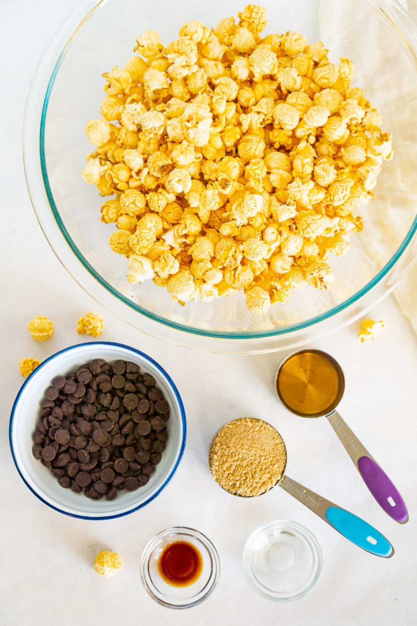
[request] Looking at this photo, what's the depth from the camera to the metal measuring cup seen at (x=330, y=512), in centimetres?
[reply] 65.1 cm
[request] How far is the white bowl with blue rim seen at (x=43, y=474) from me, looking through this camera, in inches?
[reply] 25.2 in
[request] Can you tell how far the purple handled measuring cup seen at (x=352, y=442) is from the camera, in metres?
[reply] 0.661 m
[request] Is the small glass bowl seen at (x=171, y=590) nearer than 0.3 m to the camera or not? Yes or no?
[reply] no
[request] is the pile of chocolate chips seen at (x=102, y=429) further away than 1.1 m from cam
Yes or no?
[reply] no
